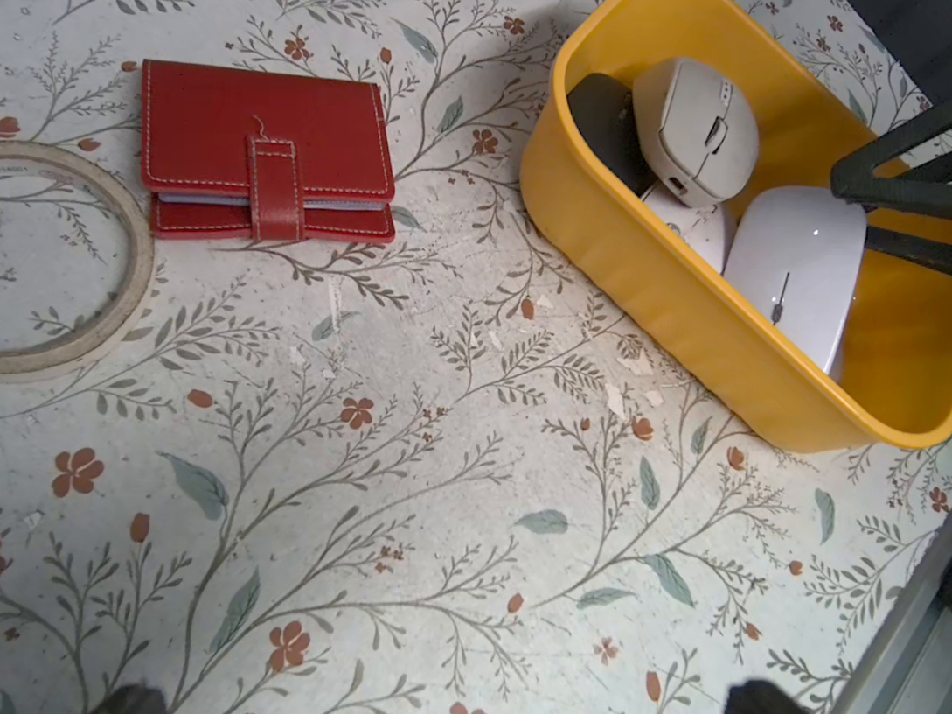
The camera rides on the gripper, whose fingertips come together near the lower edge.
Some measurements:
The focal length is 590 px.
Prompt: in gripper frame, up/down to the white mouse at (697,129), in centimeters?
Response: up by 6.0 cm

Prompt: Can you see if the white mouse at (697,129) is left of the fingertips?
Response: no

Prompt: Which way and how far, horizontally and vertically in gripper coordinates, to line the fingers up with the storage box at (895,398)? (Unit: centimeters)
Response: right by 23.1 cm and down by 5.5 cm

